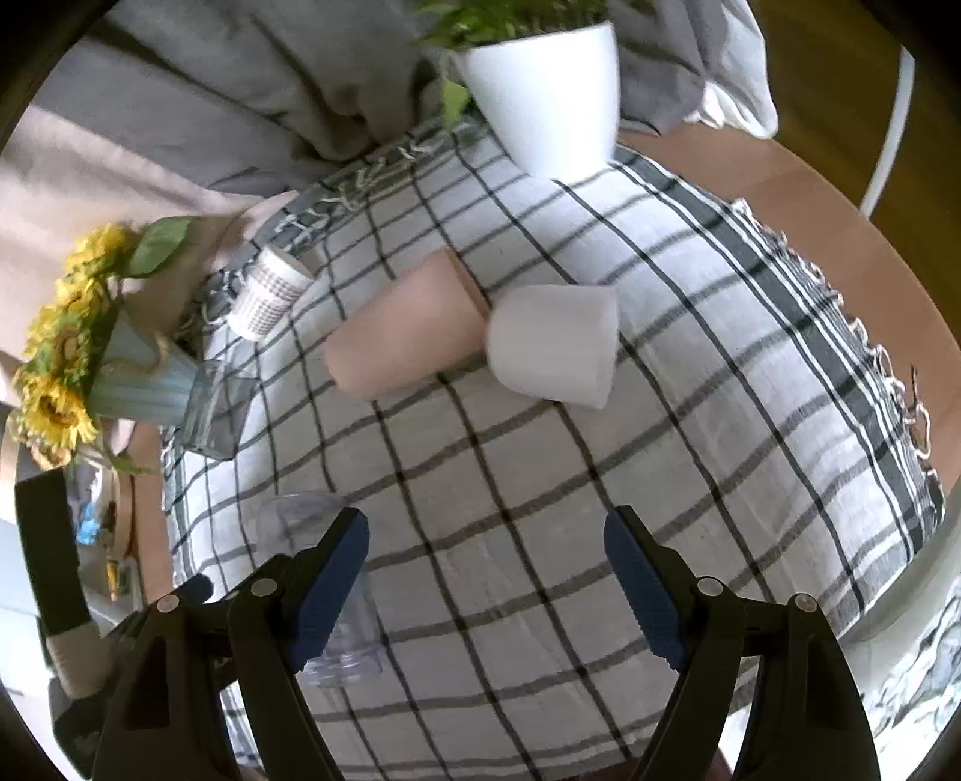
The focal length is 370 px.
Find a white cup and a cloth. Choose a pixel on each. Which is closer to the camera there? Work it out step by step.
White cup: pixel (556, 346), depth ≈ 18.2 cm
Cloth: pixel (541, 511), depth ≈ 21.4 cm
Depths: 18.2 < 21.4
Answer: white cup
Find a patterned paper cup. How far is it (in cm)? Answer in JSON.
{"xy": [268, 295], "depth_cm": 32.0}
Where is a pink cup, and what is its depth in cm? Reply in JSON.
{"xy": [403, 331], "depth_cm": 21.8}
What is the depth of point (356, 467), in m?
0.265
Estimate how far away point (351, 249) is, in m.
0.359
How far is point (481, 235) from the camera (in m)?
0.303
